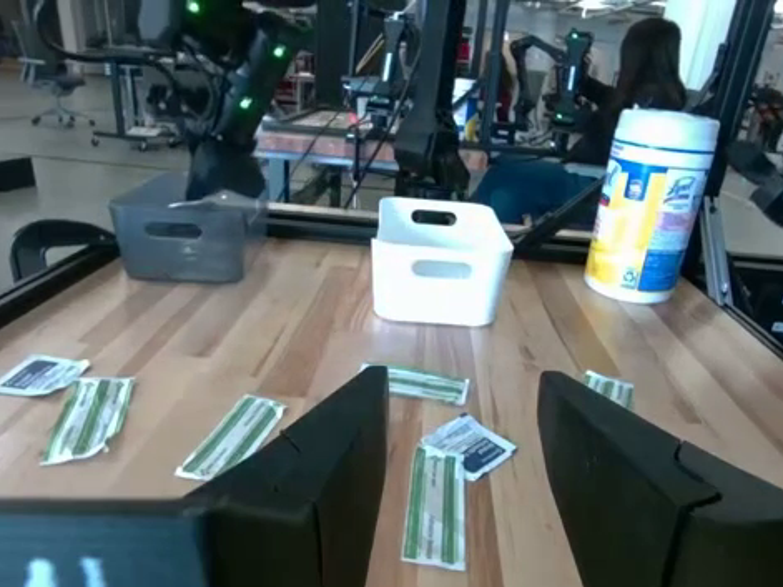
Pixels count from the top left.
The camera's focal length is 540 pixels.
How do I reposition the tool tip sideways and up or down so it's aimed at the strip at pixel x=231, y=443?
Jog 13.9cm to the left and 15.2cm down.
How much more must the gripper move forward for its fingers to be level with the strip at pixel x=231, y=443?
20.5cm or so.
